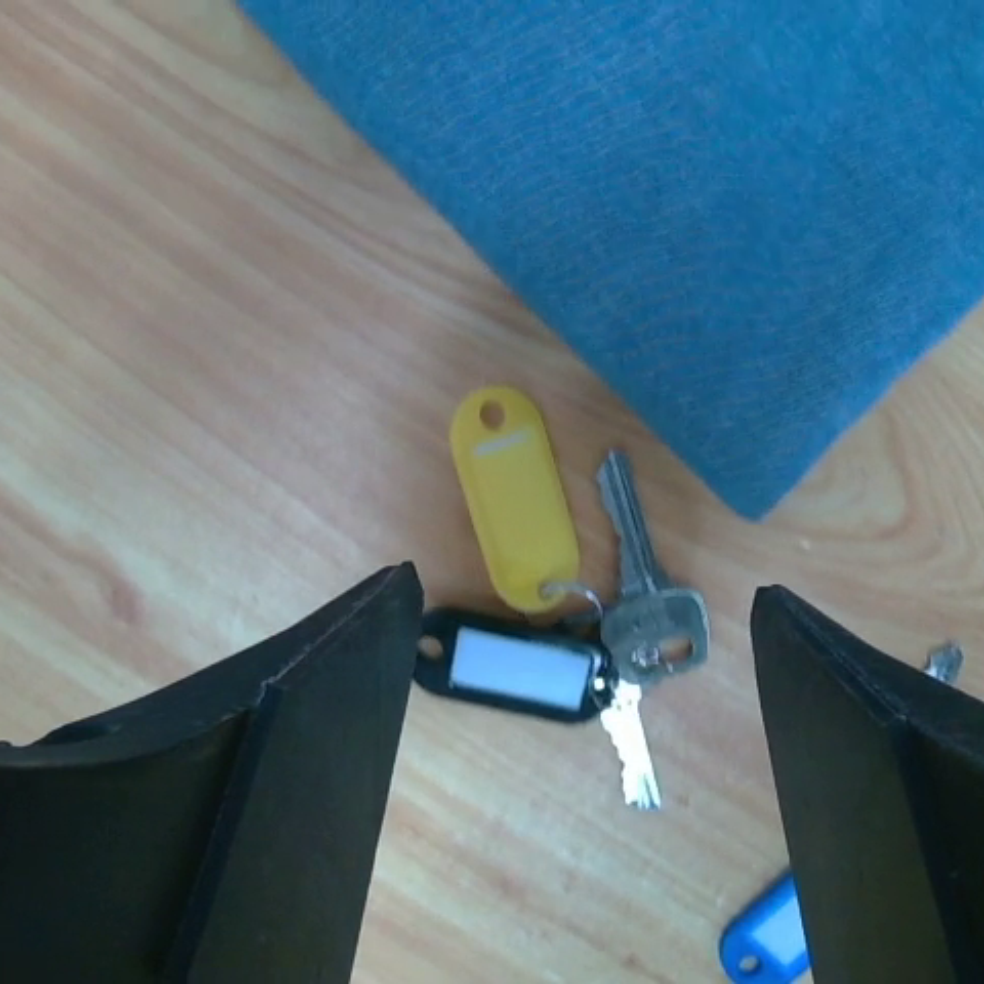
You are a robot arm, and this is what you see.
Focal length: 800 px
Q: Would a leftward move of the gripper carry it away from the small brass-coloured key at (x=628, y=749)?
A: yes
Q: To avoid the black-framed white tag at (x=511, y=671), does the gripper go right or left?
A: right
Q: In the photo, is the silver key at (x=628, y=538) further right or further left than the blue cloth at (x=798, y=203)?
A: left
